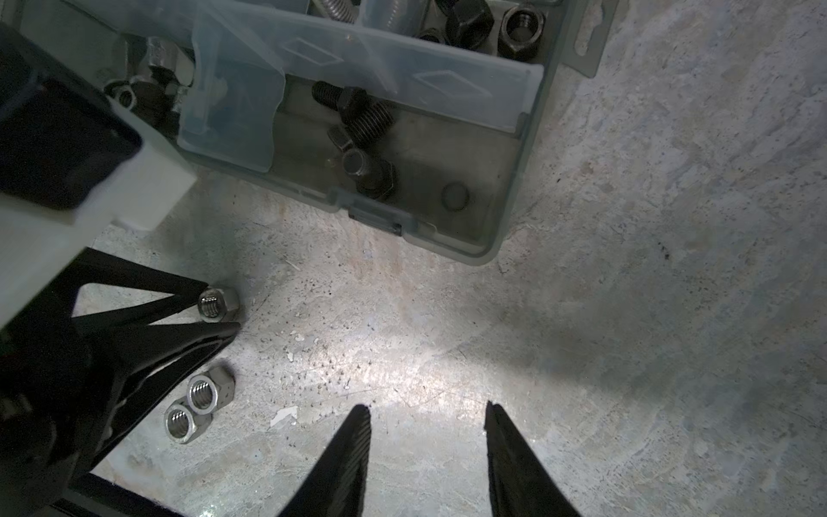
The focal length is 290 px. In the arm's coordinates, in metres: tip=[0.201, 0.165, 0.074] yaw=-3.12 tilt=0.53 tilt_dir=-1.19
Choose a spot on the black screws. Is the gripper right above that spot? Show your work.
Black screws: at (358, 121)
Spot straight below the gripper: (446, 354)
Gap right in the image: about -0.043 m
Gap up in the image: about 0.119 m
Image right, in the arm's axes = (cos(yaw), sin(yaw)) = (cos(-3.12), sin(-3.12)) = (-1.000, -0.022)
Image up, in the arm's axes = (-sin(yaw), cos(yaw)) = (0.022, -1.000)
Move = gap right * image right + gap up * image up = -0.043 * (-1.000, -0.022) + 0.119 * (0.022, -1.000) = (0.046, -0.118) m
Target = tip + move = (0.201, 0.165) + (0.046, -0.118) = (0.247, 0.047) m
Length of the move = sqrt(0.046^2 + (-0.118)^2) = 0.127 m
Lined up (within 0.02 m)? 0.127 >= 0.02, so no
